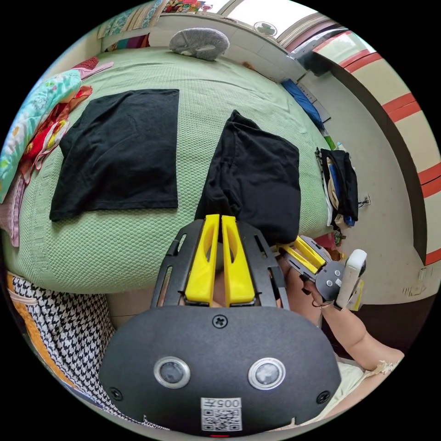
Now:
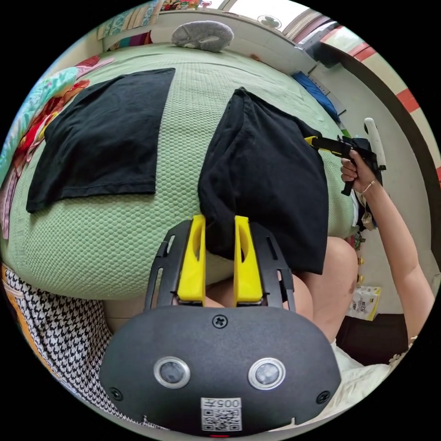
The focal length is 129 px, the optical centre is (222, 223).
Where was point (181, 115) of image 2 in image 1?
[190, 144]
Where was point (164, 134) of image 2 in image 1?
[179, 161]
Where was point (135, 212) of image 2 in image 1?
[164, 221]
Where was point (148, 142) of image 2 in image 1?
[170, 169]
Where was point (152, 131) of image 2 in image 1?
[172, 159]
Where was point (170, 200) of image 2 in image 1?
[188, 212]
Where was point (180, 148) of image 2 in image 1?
[192, 173]
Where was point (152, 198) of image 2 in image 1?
[175, 211]
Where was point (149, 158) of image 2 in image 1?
[171, 181]
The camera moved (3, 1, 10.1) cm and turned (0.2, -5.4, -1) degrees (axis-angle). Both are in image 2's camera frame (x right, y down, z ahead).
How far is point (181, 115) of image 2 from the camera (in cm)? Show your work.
In image 1: (190, 144)
Lens distortion: too large to triangulate
Depth by eye ≈ 19.0 cm
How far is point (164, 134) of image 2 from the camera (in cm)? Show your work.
In image 1: (179, 161)
Lens distortion: too large to triangulate
Depth by eye ≈ 17.9 cm
